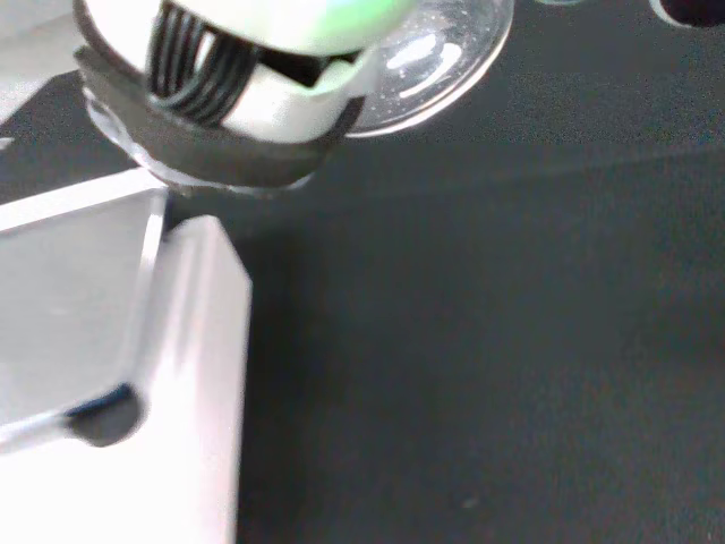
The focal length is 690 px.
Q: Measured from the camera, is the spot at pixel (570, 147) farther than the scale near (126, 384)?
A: Yep
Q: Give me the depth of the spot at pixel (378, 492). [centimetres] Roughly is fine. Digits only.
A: 28
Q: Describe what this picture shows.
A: A close view of a dark tabletop shows a white device with a flat grey metal plate at the left, a white and black gripper part at the top with coiled black cable, and a clear, round-rimmed glass object beside it.
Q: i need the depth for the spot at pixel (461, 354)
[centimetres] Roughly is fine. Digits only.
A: 32
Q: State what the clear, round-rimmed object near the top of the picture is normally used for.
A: It looks like a clear glass dish or vessel, which is normally used for holding liquids or other substances.
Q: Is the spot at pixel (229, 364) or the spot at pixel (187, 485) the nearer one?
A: spot at pixel (187, 485)
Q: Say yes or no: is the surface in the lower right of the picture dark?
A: Yes, the surface there is dark, close to black.
